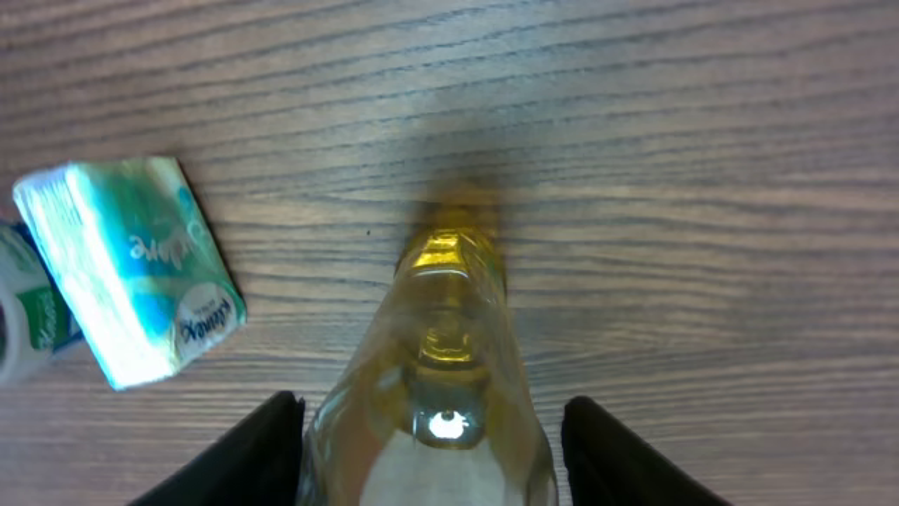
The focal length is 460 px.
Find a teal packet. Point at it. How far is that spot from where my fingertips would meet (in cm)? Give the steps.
Where the fingertips would meet: pixel (444, 418), depth ≈ 9.5 cm
Teal packet: pixel (110, 211), depth ≈ 14.4 cm
Ahead = object depth - fingertip depth = 14.4 - 9.5 = 4.9 cm
Right of the fingertips ≈ -10.7 cm
Down from the fingertips ≈ -4.7 cm
Straight-line distance = √(ahead² + right² + down²) = √(4.9² + (-10.7)² + (-4.7)²) = 12.7 cm
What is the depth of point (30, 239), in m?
0.152
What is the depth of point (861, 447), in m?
0.202
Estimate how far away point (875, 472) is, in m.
0.204
